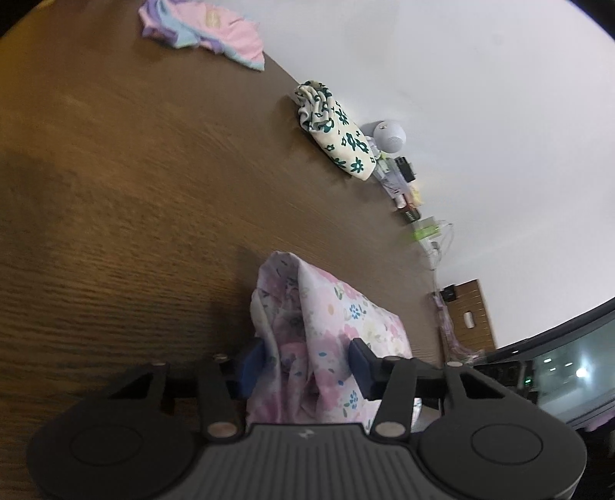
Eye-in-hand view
how far away is the folded pink floral garment seen at (323, 339) from the camera in this shot Answer: 14.1 cm
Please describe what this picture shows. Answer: A black gripper is positioned over a brown surface at a pale pink item with a floral pattern, with other patterned items and assorted small objects farther away.
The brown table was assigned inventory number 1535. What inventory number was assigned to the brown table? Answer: The brown table was assigned inventory number 1535.
How far from the camera would you say the white round gadget seen at (390, 134) is? Answer: 60.8 cm
Distance of the spot at (405, 92) relative to the folded pink floral garment seen at (323, 339)? Answer: 67.0 cm
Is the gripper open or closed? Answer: Open
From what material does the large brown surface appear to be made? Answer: Wood
